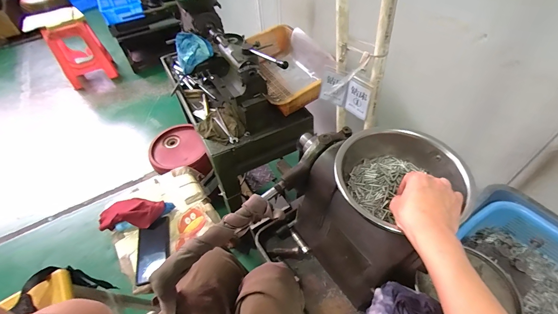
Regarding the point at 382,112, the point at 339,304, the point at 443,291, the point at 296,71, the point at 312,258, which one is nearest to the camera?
the point at 443,291

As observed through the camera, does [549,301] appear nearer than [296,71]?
Yes

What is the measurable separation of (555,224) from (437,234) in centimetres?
48.4

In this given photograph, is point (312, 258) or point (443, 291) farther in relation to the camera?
point (312, 258)

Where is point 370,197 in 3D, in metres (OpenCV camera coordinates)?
(0.139, 0.062, 0.422)

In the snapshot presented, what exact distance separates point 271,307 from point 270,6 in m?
1.302

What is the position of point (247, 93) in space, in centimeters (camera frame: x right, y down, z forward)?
(-9.6, -19.4, 85.3)

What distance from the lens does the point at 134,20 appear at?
2134mm

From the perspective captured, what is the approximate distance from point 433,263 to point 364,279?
0.909ft

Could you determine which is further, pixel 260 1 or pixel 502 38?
pixel 260 1

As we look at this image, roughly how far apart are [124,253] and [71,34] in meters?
2.150

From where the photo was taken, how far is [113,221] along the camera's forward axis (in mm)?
726

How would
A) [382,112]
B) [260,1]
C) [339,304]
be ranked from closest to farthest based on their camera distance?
[339,304]
[382,112]
[260,1]

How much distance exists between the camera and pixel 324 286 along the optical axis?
0.618m

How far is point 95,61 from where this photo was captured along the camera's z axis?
230.2 cm

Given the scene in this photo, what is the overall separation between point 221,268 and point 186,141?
1.022 m

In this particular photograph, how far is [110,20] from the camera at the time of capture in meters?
2.026

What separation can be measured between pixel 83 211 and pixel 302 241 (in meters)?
1.522

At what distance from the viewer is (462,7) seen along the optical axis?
2.133 feet

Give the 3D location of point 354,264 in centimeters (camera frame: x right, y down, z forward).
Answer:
(14.1, 20.3, 52.1)

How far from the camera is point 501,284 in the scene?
0.441 m

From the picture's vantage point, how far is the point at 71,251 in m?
1.428

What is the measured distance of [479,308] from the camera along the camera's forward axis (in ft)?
0.714
